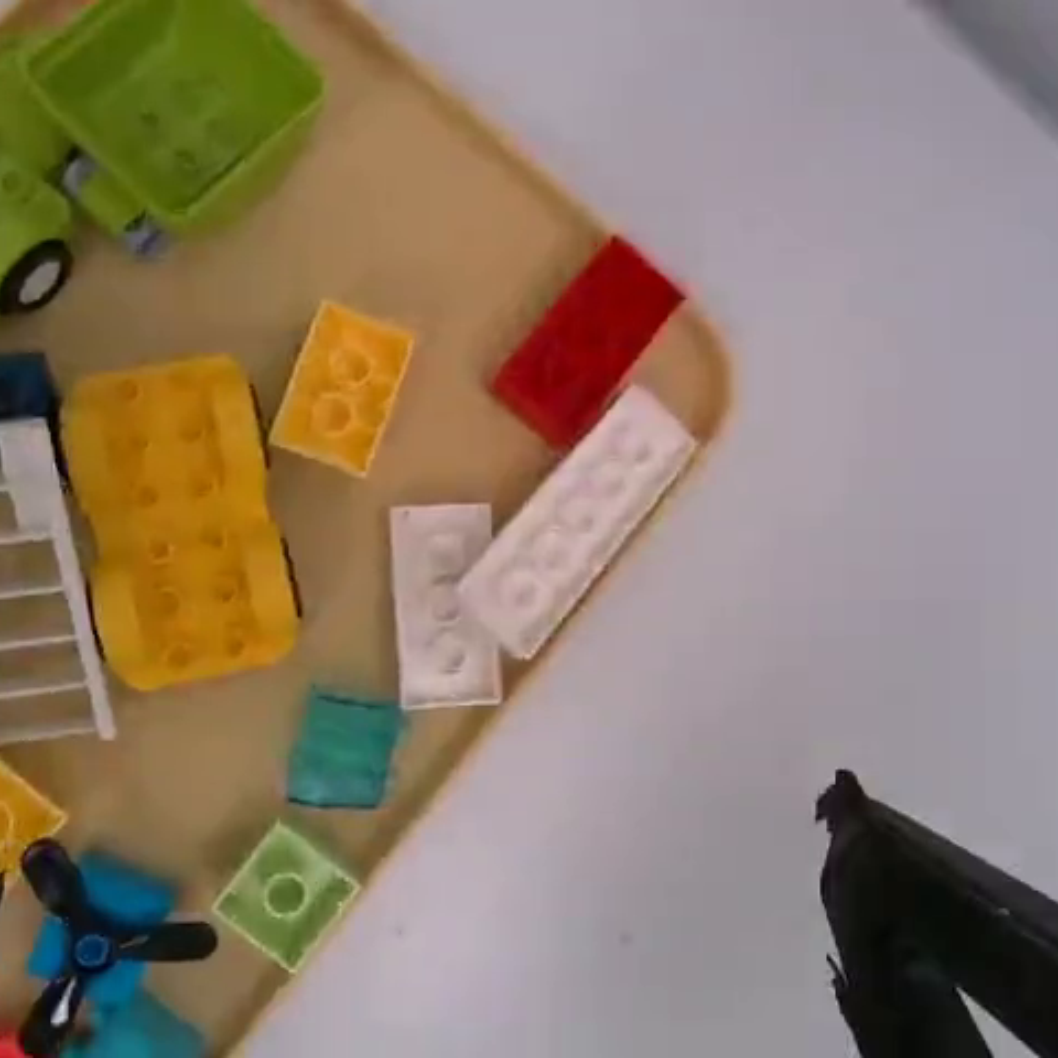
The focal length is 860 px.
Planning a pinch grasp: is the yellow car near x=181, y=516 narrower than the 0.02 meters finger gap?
no
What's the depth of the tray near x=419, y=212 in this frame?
29.7 centimeters.
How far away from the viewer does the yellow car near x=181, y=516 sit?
25.7 centimeters, roughly.
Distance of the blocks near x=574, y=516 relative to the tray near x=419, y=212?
11.8 centimeters or so.
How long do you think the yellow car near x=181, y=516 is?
9.7 centimeters end to end.
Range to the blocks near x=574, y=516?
27.9 centimeters or so.
